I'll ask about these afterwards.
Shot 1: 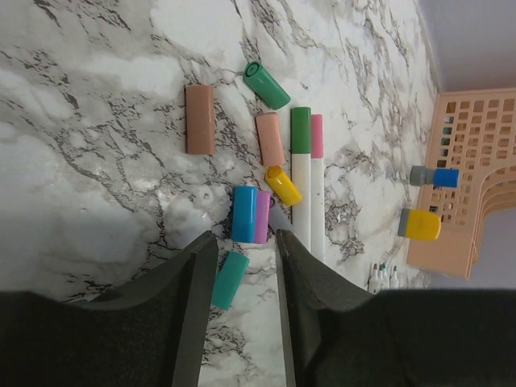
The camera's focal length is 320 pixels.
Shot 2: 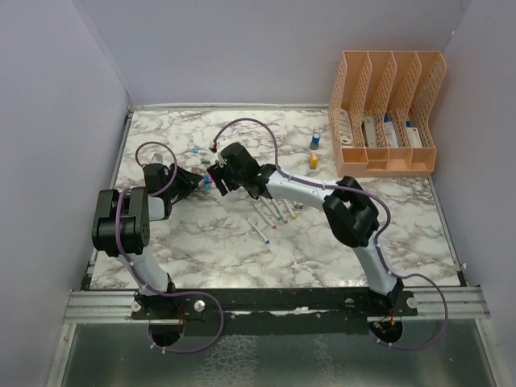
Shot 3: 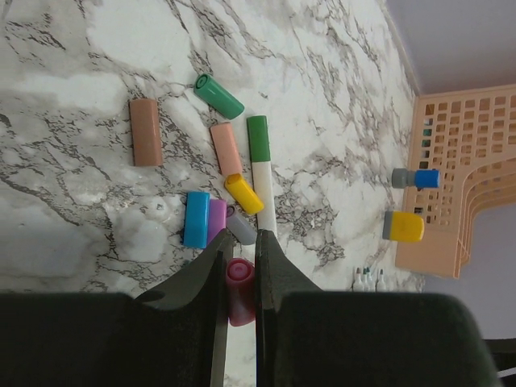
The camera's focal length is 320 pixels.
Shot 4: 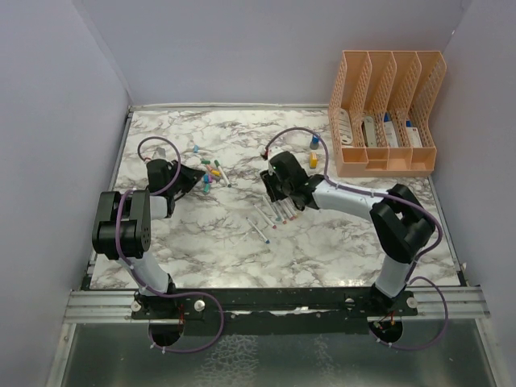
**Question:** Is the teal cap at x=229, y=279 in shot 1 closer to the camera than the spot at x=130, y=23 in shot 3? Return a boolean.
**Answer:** false

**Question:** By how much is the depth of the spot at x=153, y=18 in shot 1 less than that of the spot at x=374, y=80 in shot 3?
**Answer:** 28.1 centimeters

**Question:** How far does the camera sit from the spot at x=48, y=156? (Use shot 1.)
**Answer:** 10.2 centimeters

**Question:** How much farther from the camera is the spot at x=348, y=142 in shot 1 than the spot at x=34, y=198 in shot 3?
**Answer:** 17.2 centimeters

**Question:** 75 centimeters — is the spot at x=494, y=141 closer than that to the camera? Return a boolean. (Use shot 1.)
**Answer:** true

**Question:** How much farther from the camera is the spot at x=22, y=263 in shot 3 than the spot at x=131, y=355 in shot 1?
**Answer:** 5.7 centimeters

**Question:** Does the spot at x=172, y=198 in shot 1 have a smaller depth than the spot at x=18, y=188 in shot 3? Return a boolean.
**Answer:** false

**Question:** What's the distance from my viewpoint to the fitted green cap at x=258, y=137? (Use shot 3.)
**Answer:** 20.9 centimeters

